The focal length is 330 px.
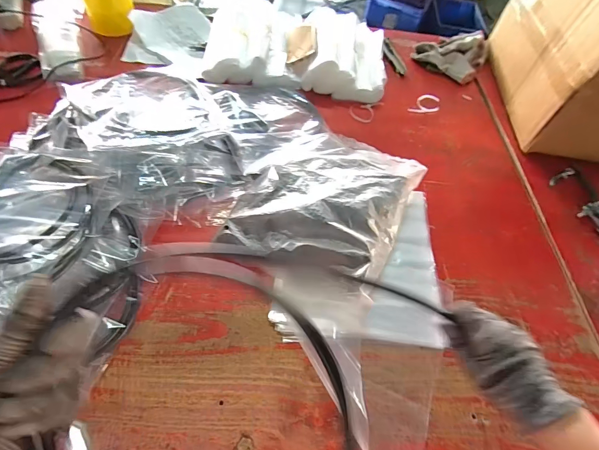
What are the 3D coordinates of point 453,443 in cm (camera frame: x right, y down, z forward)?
(20.3, 28.9, 44.3)

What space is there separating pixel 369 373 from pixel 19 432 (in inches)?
15.95

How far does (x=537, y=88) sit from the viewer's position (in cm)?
76.6

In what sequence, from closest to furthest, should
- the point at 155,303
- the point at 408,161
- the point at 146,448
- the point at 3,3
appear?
1. the point at 146,448
2. the point at 155,303
3. the point at 408,161
4. the point at 3,3

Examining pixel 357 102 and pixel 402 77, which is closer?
pixel 357 102

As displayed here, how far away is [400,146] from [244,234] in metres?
0.444

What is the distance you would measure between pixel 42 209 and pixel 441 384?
2.146 feet

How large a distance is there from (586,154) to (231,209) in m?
1.003

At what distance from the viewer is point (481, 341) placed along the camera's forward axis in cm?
34.4

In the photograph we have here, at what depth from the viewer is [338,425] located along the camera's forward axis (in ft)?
1.443

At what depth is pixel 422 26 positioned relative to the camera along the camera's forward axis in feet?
7.356

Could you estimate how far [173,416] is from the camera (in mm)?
418

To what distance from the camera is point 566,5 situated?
0.732 meters

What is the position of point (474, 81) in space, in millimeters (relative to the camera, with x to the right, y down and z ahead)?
(469, -385, 939)

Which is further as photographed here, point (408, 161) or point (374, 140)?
point (374, 140)

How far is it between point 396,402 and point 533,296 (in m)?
0.315

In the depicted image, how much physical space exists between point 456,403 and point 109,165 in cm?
63.9

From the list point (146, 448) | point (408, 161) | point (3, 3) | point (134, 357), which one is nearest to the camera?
point (146, 448)

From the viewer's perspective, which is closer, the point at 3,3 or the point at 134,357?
the point at 134,357

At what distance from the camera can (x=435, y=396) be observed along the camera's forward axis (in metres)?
0.475

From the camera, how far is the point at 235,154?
0.623 m

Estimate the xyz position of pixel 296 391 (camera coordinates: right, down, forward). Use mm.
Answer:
(-6, 231, 455)

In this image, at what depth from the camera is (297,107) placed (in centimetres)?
78.6
